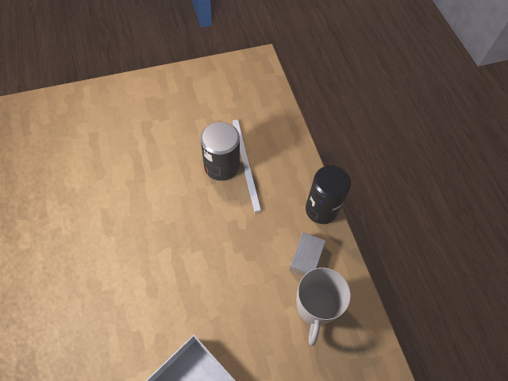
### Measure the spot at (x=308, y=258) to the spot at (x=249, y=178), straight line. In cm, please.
20.9cm

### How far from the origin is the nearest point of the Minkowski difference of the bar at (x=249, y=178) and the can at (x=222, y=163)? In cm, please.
0.7cm

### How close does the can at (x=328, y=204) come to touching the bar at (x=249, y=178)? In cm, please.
9.0cm

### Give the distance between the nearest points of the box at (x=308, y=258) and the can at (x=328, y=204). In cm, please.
3.8cm

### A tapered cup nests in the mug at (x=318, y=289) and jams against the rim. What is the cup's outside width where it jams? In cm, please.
8.4cm

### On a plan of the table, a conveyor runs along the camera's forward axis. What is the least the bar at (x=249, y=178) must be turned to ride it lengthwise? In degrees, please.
16°

